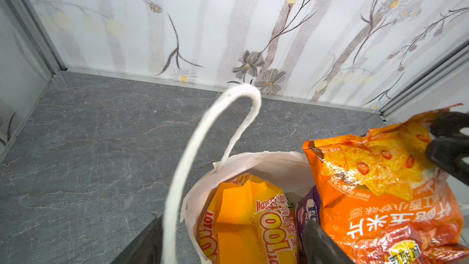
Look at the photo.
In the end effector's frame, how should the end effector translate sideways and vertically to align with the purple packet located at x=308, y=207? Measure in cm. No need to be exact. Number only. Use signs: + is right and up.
[7, -5]
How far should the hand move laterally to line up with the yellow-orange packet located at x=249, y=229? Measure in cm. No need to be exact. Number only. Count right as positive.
2
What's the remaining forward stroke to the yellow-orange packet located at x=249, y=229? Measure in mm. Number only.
68
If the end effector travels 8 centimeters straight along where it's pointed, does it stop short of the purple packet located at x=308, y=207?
nope
